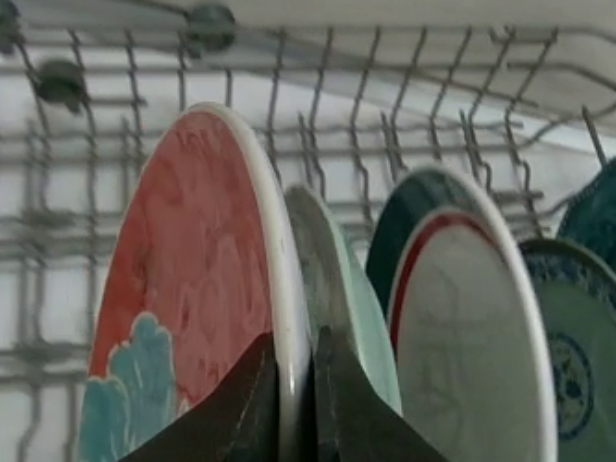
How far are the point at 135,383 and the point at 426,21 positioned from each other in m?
0.35

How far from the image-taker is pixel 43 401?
15.32 inches

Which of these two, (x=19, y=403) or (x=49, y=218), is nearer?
(x=19, y=403)

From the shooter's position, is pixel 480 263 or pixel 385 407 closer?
pixel 385 407

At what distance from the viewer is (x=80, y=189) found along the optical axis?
0.45 meters

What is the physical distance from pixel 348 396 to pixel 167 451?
29 mm

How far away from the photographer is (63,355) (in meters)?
0.40

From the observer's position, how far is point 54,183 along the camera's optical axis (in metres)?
0.45

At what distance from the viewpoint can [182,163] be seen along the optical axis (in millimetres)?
219

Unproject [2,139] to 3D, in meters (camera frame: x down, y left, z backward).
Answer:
(-0.056, 0.189, -0.458)

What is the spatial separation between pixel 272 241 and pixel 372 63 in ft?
1.20

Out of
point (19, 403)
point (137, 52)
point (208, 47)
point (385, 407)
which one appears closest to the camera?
point (385, 407)

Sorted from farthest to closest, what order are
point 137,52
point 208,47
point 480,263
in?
1. point 137,52
2. point 208,47
3. point 480,263

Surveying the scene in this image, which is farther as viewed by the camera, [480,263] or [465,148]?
[465,148]

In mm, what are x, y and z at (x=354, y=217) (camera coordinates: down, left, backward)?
(-9, -30, -471)

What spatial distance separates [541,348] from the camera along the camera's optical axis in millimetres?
234

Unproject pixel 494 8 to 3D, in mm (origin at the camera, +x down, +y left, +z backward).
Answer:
(-146, -122, -478)

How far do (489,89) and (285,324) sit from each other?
1.421 ft

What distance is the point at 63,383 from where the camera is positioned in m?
0.40

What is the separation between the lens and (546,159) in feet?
1.70

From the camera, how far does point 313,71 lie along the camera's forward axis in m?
0.49

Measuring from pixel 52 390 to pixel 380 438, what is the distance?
342 millimetres

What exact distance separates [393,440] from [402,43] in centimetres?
45.0
